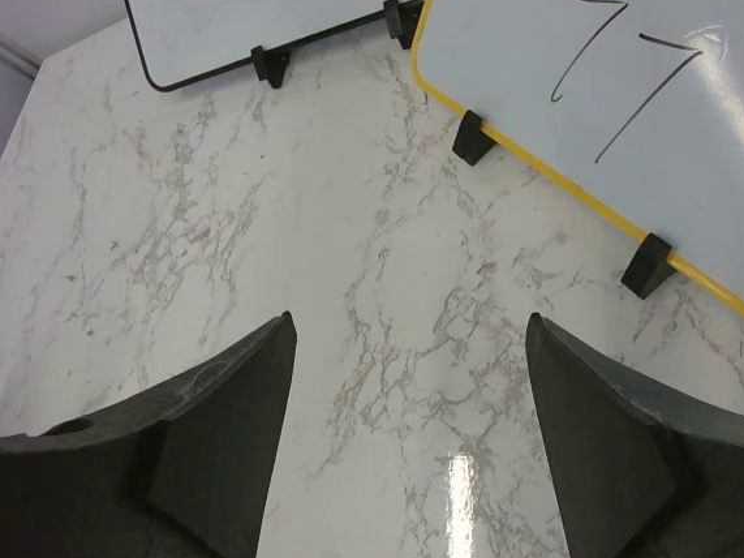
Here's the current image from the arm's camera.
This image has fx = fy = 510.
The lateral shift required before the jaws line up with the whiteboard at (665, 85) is 5 in to the right.
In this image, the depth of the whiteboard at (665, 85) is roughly 10 in.
